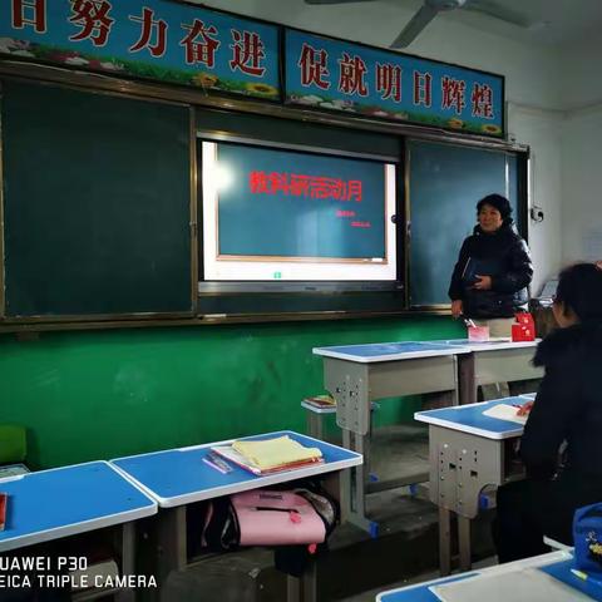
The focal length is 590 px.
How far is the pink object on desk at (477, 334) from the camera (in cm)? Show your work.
Edges: (467, 333), (489, 333)
Physical size ≈ 12.3 cm
Size in the image = 489 − 467 = 22 px
Distance = focal length × physical size ÷ size in the image = 590 × 12.3 ÷ 22 = 329.9 cm
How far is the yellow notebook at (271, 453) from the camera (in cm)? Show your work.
Edges: (242, 457), (319, 449)
Physical size ≈ 21.6 cm
Size in the image = √((319 − 242)² + (457 − 449)²) = 77 px
Distance = focal length × physical size ÷ size in the image = 590 × 21.6 ÷ 77 = 165.5 cm
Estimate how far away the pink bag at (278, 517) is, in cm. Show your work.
Edges: (235, 520), (322, 518)
Physical size ≈ 22.8 cm
Size in the image = √((322 − 235)² + (520 − 518)²) = 87 px
Distance = focal length × physical size ÷ size in the image = 590 × 22.8 ÷ 87 = 154.6 cm
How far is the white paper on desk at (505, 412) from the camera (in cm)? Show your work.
Edges: (485, 410), (526, 419)
Physical size ≈ 15.2 cm
Size in the image = √((526 − 485)² + (419 − 410)²) = 42 px
Distance = focal length × physical size ÷ size in the image = 590 × 15.2 ÷ 42 = 213.5 cm
